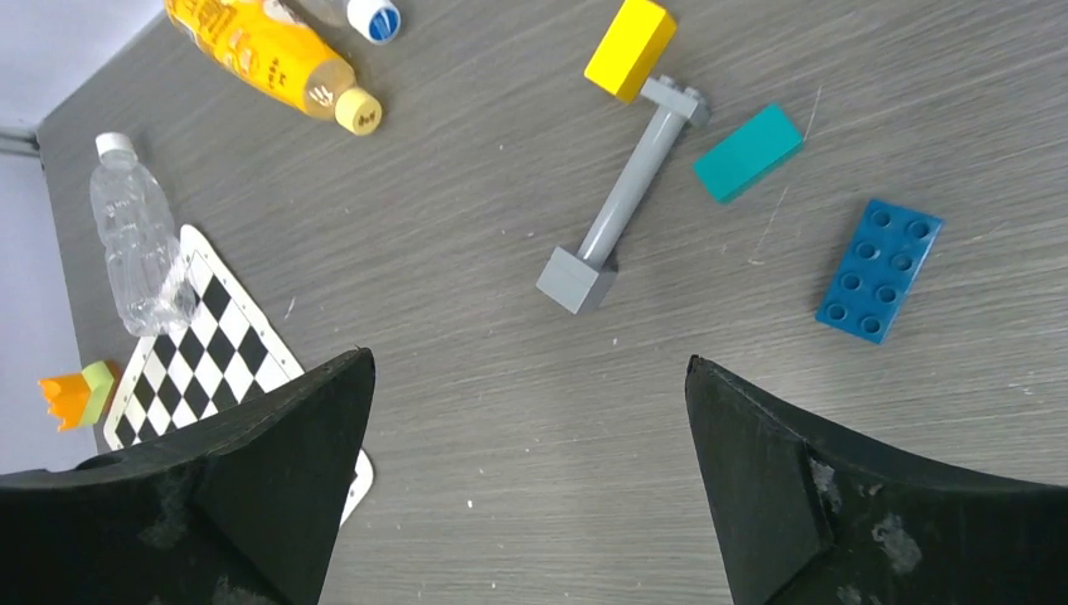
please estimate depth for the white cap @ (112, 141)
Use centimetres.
55.2 cm
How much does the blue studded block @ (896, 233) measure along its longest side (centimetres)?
6.3 cm
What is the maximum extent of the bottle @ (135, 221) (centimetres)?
21.2 cm
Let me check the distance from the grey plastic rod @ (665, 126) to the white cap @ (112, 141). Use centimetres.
57.1 cm
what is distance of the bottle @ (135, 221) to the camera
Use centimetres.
53.4 cm
